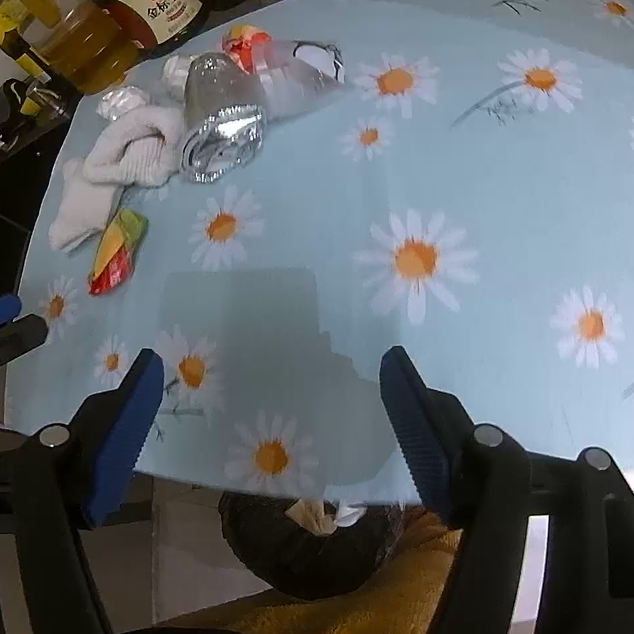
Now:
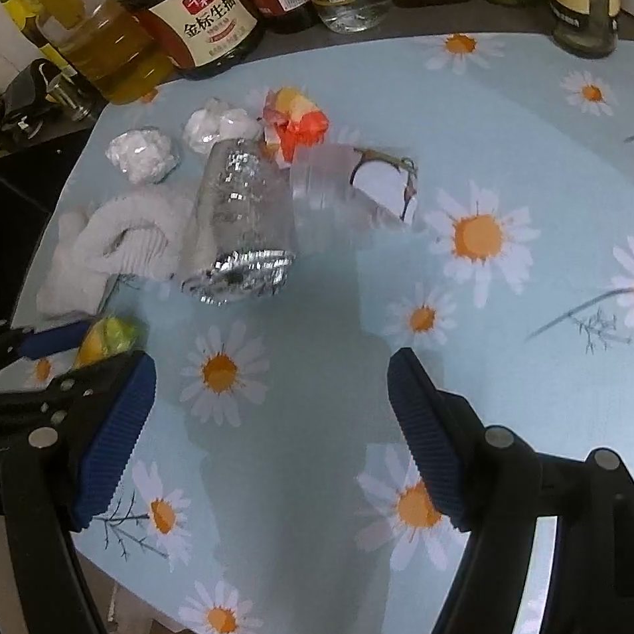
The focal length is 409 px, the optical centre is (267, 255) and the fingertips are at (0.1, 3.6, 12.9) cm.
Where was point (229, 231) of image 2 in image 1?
[212, 103]
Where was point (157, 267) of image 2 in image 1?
[155, 170]
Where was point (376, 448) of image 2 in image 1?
[362, 229]
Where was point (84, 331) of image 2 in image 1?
[99, 239]
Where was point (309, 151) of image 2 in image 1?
[260, 50]
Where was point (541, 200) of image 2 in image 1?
[436, 51]
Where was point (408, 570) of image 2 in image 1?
[427, 320]
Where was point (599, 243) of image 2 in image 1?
[486, 63]
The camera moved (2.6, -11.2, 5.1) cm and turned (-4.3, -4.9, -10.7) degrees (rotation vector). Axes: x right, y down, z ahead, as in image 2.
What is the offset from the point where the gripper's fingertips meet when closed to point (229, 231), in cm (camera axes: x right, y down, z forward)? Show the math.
In image 1: (212, 103)
Lens distortion: too large to triangulate
Estimated depth: about 19.3 cm
Right of the camera = (x - centre x) * depth / focal length = (229 - 267) * 19.3 / 409 = -1.8 cm
Down from the camera = (y - centre y) * depth / focal length = (231 - 255) * 19.3 / 409 = -1.1 cm
Offset = (right, down, depth) - fingertips = (-1.8, -1.1, 19.3) - (0.1, 3.6, 12.9) = (-1.9, -4.7, 6.4) cm
Is that point where the fingertips would close? no
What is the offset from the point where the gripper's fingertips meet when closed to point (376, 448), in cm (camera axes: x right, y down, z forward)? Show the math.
In image 1: (362, 229)
Lens distortion: too large to triangulate
Estimated depth: about 17.3 cm
Right of the camera: about 5.1 cm
Down from the camera: about 9.1 cm
Offset = (right, down, depth) - fingertips = (5.1, 9.1, 17.3) - (0.1, 3.6, 12.9) = (5.0, 5.5, 4.4) cm
Is that point where the fingertips would close? no
